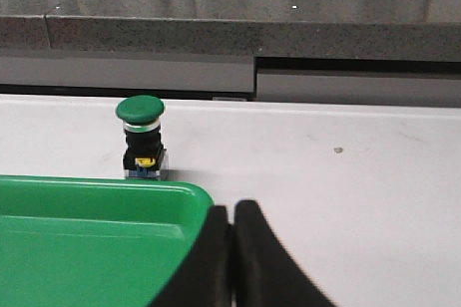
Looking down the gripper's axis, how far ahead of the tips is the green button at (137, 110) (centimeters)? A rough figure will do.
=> around 26cm
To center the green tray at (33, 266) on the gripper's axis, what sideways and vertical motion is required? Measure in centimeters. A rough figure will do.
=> left: 14cm / down: 15cm
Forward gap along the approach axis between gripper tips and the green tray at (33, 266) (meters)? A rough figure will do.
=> around 0.18m
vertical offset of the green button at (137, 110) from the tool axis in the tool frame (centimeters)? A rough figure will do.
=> down: 7cm
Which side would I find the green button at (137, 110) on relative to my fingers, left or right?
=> left
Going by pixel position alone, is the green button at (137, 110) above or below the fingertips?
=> above
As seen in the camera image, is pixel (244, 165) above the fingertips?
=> yes
